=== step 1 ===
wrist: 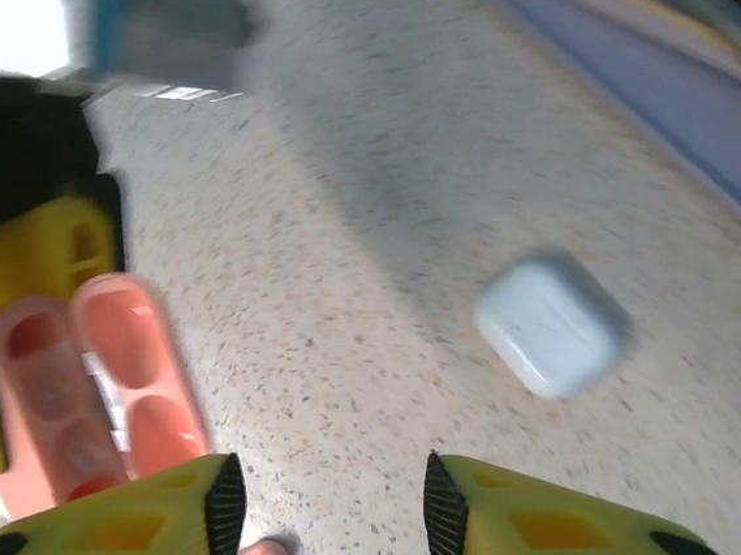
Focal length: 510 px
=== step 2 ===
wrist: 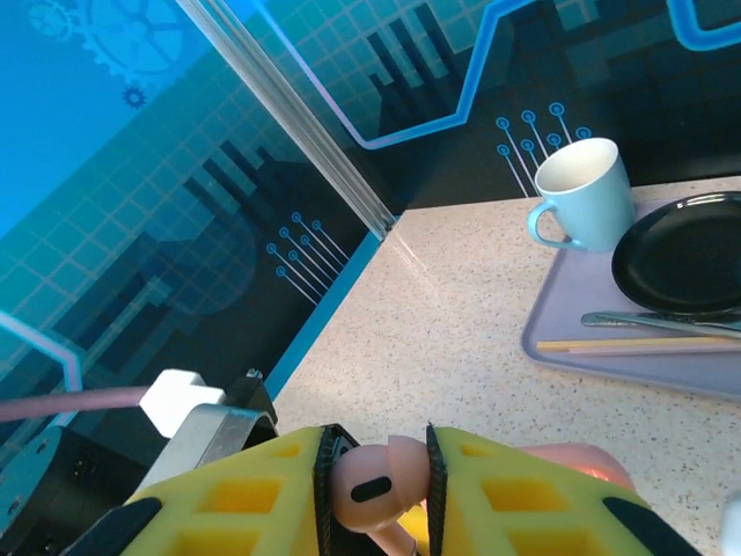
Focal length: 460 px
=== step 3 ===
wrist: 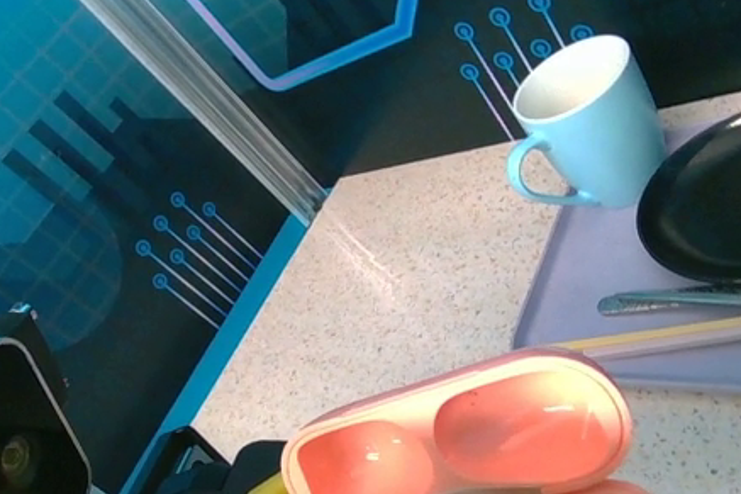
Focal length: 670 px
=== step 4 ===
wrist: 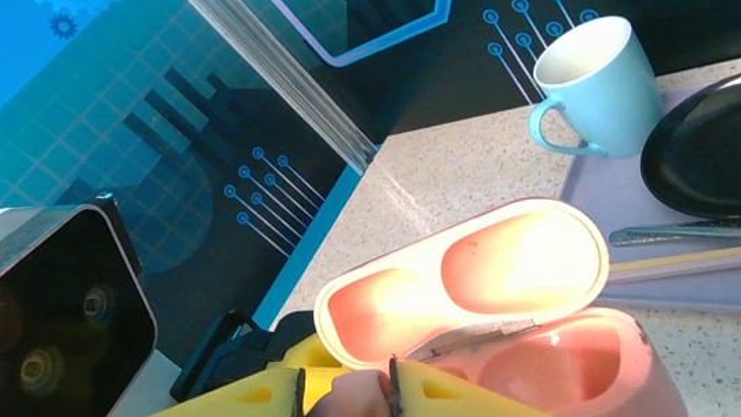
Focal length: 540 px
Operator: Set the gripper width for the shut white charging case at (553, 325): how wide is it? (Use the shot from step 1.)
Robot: 6 centimetres.
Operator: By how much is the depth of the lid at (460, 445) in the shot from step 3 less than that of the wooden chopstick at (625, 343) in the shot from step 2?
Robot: 30 centimetres.
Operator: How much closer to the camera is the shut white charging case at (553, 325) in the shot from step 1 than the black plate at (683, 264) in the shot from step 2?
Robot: 20 centimetres.
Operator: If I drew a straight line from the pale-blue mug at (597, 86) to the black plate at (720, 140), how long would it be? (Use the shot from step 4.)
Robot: 10 centimetres.
